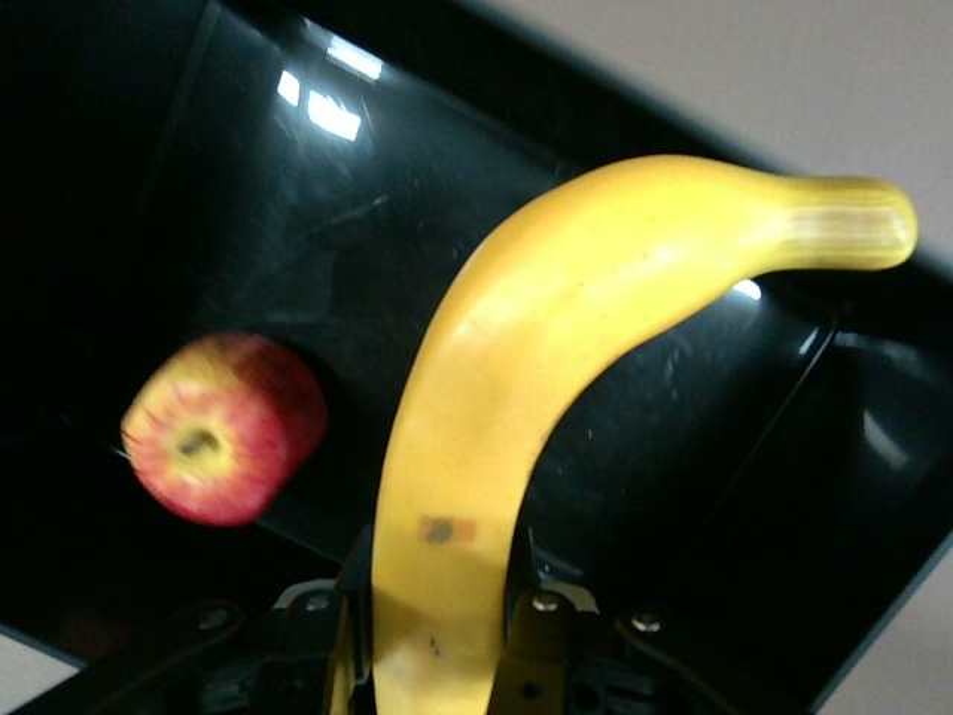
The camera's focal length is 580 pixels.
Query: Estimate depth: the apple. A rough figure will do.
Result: 0.21 metres
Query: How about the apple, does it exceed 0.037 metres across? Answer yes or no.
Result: yes
